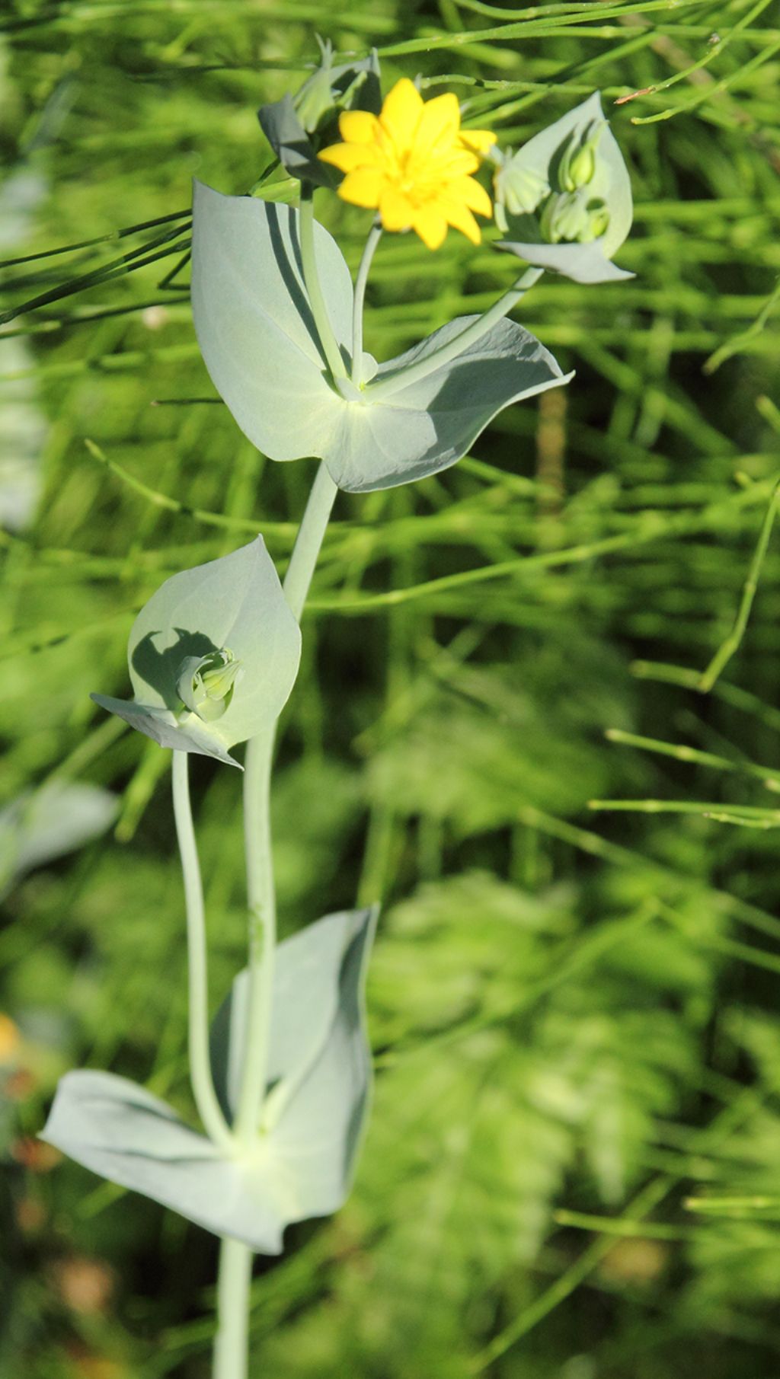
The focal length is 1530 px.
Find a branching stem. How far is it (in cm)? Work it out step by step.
Location: (195, 964)
Opposite edges: (178, 751), (217, 1144)
Size in the image = √((217 − 178)² + (1144 − 751)²) = 395 px
Real size ≈ 3.6 cm
Distance from the camera = focal length × real size ÷ size in the image = 1530 × 3.6 ÷ 395 = 13.9 cm
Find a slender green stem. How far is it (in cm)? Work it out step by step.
Location: (264, 833)
Opposite edges: (242, 1137), (319, 469)
Size in the image = √((319 − 242)² + (1137 − 469)²) = 672 px
Real size ≈ 6.2 cm
Distance from the camera = focal length × real size ÷ size in the image = 1530 × 6.2 ÷ 672 = 14.1 cm
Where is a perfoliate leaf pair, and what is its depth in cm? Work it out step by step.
Location: (300, 377)
Opposite edges: (192, 272), (474, 437)
Size in the image = √((474 − 192)² + (437 − 272)²) = 327 px
Real size ≈ 2.8 cm
Distance from the camera = focal length × real size ÷ size in the image = 1530 × 2.8 ÷ 327 = 13.1 cm
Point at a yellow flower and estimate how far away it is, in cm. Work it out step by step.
Location: (413, 164)
Opposite edges: (344, 110), (490, 214)
Size in the image = √((490 − 344)² + (214 − 110)²) = 179 px
Real size ≈ 1.4 cm
Distance from the camera = focal length × real size ÷ size in the image = 1530 × 1.4 ÷ 179 = 12.0 cm
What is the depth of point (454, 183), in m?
0.118
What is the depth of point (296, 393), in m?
0.135
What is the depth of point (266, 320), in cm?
13.1
